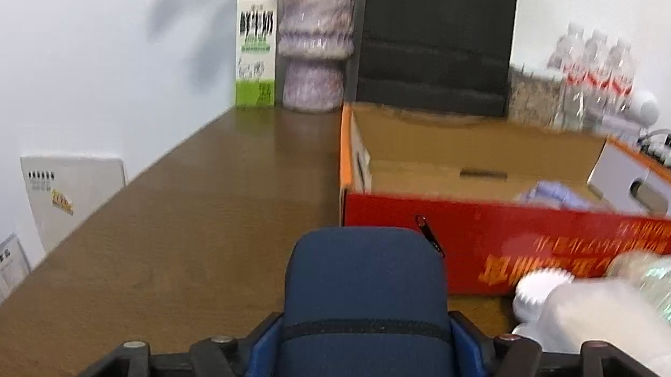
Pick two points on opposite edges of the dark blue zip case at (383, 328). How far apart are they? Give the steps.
True size ≈ 5.4 cm
Endpoints: (274, 331), (451, 327)
Apparent size = √((451 − 274)² + (331 − 327)²) = 177 px
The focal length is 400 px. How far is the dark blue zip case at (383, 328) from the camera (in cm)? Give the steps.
Depth = focal length × true size / apparent size = 400 × 5.4 / 177 = 12.2 cm
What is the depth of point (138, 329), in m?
0.208
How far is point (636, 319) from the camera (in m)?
0.167
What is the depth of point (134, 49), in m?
0.747
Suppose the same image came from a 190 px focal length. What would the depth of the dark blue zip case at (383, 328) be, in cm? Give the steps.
Depth = focal length × true size / apparent size = 190 × 5.4 / 177 = 5.8 cm
